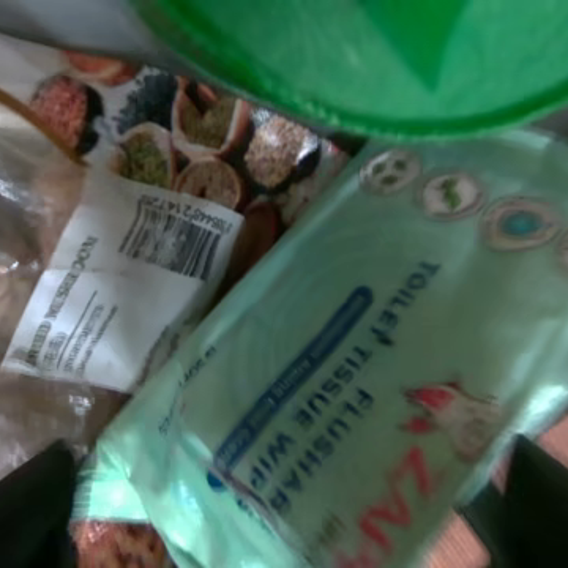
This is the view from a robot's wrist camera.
Q: Which half of the photo should I crop off to keep the packet @ <486, 257>, right or left?
A: Left.
Q: If the picture stays fixed, which way must the frame move to put the packet @ <486, 257> in the centre, left or right?
A: Right.
